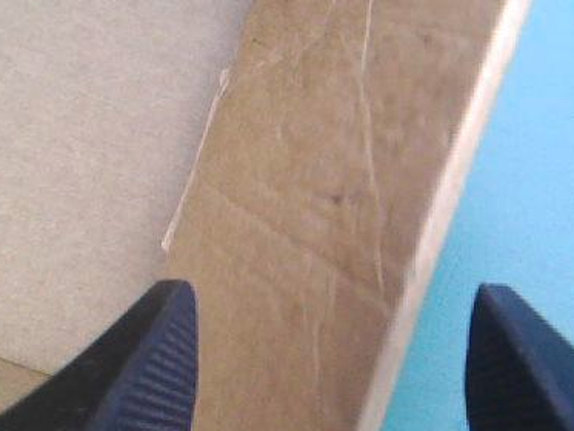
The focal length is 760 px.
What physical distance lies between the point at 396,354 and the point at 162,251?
0.127 meters

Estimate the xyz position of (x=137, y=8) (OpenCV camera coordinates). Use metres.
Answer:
(-0.046, -0.064, 0.233)

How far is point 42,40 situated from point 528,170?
0.519ft

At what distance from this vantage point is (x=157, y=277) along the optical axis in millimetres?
238

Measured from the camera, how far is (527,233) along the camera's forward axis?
242 mm

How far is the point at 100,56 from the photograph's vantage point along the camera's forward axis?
0.235m

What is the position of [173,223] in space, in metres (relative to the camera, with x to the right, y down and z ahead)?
(-0.034, 0.002, 0.234)

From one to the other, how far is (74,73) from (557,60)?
152mm

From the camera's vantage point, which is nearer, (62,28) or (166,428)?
(166,428)

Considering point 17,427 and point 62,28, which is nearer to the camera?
point 17,427

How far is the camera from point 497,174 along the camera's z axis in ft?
0.790

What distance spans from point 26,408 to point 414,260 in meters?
0.062

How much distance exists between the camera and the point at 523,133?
0.239 metres

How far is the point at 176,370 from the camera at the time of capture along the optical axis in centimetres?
11.1

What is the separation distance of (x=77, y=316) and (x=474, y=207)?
128 mm

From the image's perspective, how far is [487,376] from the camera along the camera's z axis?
11.0cm

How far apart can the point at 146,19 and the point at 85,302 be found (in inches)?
3.51

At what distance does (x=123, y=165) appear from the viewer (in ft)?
0.779

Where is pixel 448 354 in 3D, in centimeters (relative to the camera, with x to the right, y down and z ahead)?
(5.2, 4.4, 24.7)

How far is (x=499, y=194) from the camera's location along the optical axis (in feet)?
0.791

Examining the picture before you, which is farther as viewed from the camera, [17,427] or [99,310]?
[99,310]
